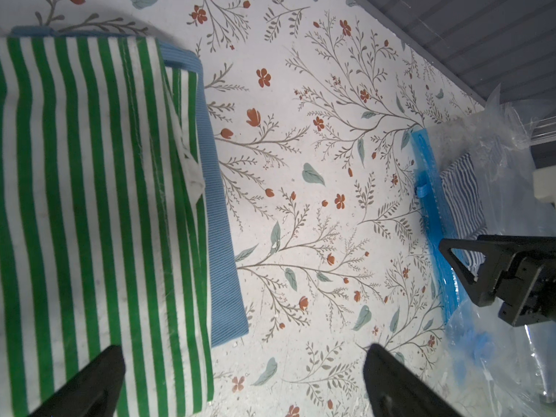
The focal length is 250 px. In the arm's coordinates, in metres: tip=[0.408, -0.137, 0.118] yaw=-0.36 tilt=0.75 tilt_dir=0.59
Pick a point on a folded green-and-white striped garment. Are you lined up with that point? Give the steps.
Folded green-and-white striped garment: at (45, 208)
Spot straight below the gripper: (200, 324)
Offset right in the picture ≈ -0.073 m
Offset up in the picture ≈ 0.056 m
Picture right, in the arm's axes = (cos(yaw), sin(yaw)) = (cos(-0.36), sin(-0.36)) = (0.936, -0.352)
Picture up, in the arm's axes = (-sin(yaw), cos(yaw)) = (0.352, 0.936)
Move = offset right × picture right + offset up × picture up = -0.073 × (0.936, -0.352) + 0.056 × (0.352, 0.936) = (-0.049, 0.078) m
New position = tip + move = (0.408, -0.137) + (-0.049, 0.078) = (0.359, -0.059) m
Distance to move = √((-0.049)² + 0.078²) = 0.092 m
Lined up (within 0.02 m)? 0.092 ≥ 0.02, so no
